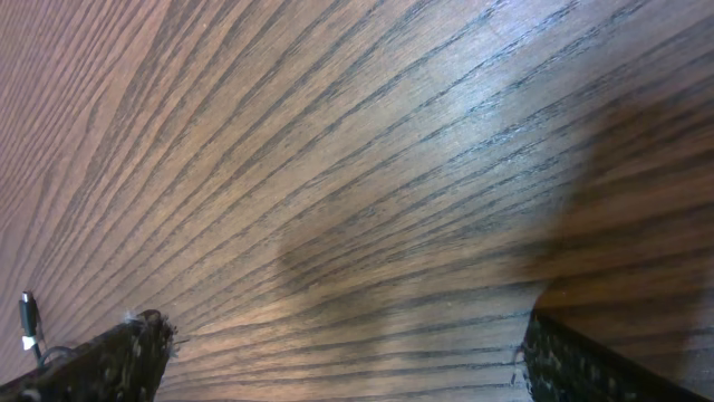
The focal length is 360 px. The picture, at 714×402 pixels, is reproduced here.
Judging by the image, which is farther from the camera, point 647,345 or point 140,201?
point 140,201

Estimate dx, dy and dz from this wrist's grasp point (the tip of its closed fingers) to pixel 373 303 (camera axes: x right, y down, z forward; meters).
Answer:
(0.007, -0.001, 0.025)

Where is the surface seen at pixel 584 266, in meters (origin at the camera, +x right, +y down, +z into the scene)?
(0.056, 0.016, 0.087)

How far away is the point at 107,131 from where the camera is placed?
17.1 cm

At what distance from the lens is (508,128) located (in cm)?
8.8

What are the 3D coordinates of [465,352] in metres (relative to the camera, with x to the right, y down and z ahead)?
(0.033, 0.045, 0.107)

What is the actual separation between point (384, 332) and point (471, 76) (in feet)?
0.271

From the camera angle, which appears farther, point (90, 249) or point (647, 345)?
point (90, 249)

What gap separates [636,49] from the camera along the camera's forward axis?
0.240 feet

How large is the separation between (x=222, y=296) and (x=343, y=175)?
0.280 feet

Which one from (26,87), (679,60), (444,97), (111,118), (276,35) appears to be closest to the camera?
(679,60)

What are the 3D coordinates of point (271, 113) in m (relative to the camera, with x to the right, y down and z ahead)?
(-0.028, -0.029, 0.122)

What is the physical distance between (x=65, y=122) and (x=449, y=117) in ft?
0.662

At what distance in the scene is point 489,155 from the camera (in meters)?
0.092

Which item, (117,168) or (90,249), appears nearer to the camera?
(117,168)

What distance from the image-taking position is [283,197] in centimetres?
12.7

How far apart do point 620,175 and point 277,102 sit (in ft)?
0.319

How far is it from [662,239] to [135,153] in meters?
0.191

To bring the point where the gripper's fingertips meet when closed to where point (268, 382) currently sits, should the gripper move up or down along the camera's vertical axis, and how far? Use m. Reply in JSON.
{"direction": "down", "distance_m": 0.044}

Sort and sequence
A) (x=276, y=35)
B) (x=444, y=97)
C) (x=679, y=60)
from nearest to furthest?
(x=679, y=60), (x=444, y=97), (x=276, y=35)

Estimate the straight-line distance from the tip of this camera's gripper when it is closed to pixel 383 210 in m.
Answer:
0.036

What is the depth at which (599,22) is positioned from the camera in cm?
7.5

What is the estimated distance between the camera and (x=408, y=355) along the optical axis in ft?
0.385

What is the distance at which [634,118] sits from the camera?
0.076 m

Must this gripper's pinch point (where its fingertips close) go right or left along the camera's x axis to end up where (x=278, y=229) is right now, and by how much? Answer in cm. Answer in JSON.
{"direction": "left", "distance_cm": 2.7}

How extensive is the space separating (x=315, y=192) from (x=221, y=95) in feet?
0.167

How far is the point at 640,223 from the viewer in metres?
0.079
